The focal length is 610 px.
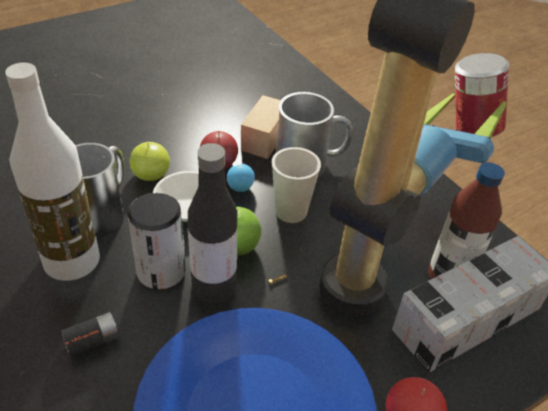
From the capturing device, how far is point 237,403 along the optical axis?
703mm

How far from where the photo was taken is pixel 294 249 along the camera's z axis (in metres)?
0.882

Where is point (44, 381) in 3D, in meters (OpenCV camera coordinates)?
(-0.268, 0.205, 0.713)

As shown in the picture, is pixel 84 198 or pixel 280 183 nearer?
pixel 84 198

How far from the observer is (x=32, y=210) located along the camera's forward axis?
28.80 inches

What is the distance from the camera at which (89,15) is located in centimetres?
133.7

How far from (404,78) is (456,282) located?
291 millimetres

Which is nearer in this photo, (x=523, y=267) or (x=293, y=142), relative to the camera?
(x=523, y=267)

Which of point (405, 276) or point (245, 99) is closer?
point (405, 276)

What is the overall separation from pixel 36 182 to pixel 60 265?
147 mm

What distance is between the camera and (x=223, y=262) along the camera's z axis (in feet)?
2.483

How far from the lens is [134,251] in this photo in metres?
0.779

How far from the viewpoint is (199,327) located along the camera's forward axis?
0.756 meters

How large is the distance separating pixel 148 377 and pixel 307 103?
1.615ft

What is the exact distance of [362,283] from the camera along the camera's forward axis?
0.780 m

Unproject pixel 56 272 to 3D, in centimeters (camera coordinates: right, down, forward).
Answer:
(-28.8, 8.9, 80.9)

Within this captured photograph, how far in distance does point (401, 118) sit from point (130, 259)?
0.435 meters
